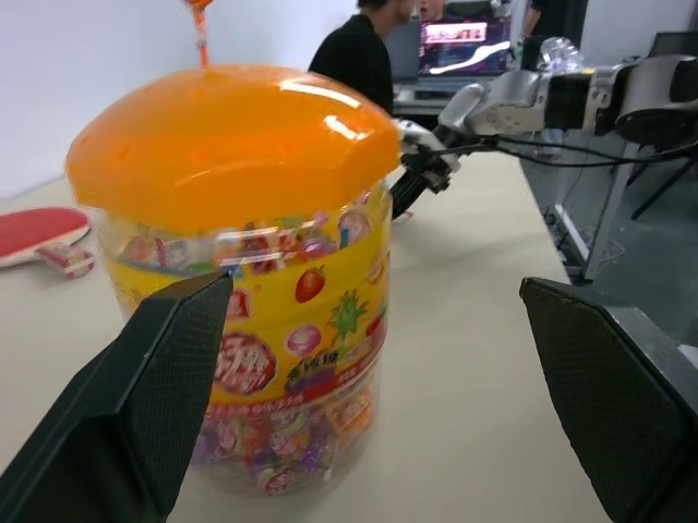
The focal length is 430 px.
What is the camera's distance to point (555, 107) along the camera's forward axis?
436mm

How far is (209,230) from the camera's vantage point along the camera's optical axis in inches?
5.60

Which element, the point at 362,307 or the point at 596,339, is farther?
the point at 362,307

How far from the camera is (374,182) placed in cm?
16.4

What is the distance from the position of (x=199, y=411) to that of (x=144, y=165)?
3.62 inches

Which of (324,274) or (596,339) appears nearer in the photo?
(596,339)

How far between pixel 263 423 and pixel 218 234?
0.10 meters

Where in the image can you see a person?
[354,56]

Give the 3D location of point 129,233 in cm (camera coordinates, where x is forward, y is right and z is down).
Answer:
(15.4, -7.9, -1.1)

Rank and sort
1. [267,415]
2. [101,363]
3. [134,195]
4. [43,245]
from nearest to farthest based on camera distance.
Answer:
[101,363] < [134,195] < [267,415] < [43,245]

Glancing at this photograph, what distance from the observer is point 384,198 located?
177 mm

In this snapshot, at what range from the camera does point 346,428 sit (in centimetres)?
21.5

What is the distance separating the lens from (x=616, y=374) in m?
0.07

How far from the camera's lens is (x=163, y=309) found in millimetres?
72

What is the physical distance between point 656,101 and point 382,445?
379 mm

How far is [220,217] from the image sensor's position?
139mm

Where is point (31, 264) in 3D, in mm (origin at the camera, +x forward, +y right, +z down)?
(455, -339, 1)

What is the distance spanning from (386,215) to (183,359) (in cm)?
12.2
